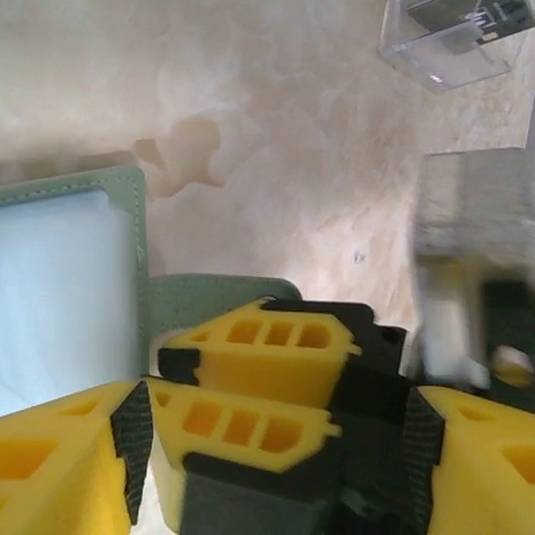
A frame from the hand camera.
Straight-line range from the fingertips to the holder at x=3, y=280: 7.7cm.
